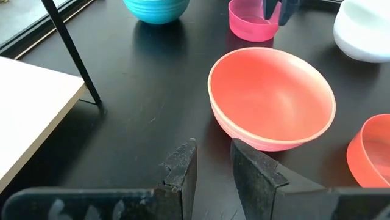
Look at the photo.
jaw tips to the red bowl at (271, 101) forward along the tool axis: 20 centimeters.
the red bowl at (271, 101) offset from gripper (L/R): Right: 11 centimeters.
